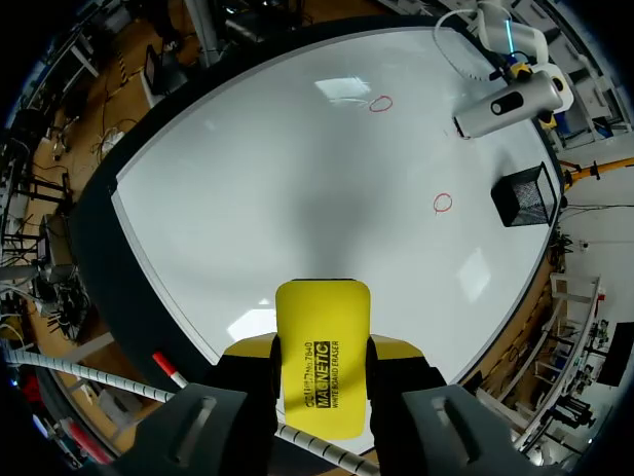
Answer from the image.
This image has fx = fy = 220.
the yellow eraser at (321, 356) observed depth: 9.4 centimeters
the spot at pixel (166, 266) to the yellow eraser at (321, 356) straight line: 21.9 centimeters
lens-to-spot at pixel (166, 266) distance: 21.4 centimeters
